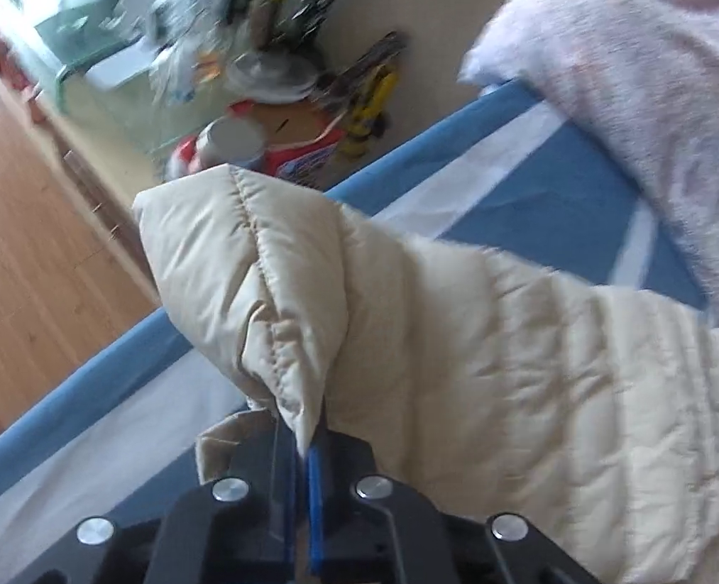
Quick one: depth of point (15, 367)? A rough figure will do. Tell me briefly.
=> The depth of point (15, 367) is 73 cm.
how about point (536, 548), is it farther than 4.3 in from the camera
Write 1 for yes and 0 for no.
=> 0
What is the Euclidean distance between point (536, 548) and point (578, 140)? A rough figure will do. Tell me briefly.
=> Taking depth into account, point (536, 548) and point (578, 140) are 37 cm apart.
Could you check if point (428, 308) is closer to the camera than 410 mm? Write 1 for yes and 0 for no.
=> 1
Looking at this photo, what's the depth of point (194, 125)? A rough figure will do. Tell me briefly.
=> Point (194, 125) sits 56 cm from the camera.
